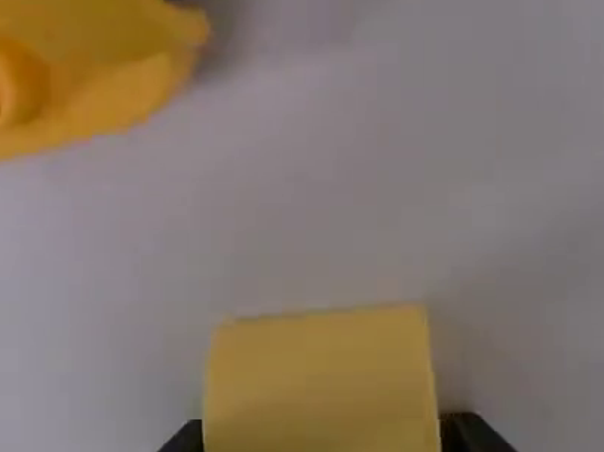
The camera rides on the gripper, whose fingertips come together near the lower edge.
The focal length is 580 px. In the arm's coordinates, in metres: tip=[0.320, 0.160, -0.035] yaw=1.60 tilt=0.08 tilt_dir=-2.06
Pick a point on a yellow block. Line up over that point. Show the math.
Yellow block: at (322, 393)
Going straight down, the gripper lands at: (335, 449)
Gap right in the image ≈ 0.000 m
Gap up in the image ≈ 0.021 m
Image right, in the arm's axes = (cos(yaw), sin(yaw)) = (cos(1.60), sin(1.60)) = (-0.029, 1.000)
Image up, in the arm's axes = (-sin(yaw), cos(yaw)) = (-1.000, -0.029)
Move = gap right * image right + gap up * image up = 0.000 * (-0.029, 1.000) + 0.021 * (-1.000, -0.029) = (-0.021, -0.001) m
Target = tip + move = (0.320, 0.160) + (-0.021, -0.001) = (0.299, 0.159) m
Length of the move = sqrt((-0.021)^2 + (-0.001)^2) = 0.021 m
Lined up before the move (within 0.02 m)? 0.021 >= 0.02, so no
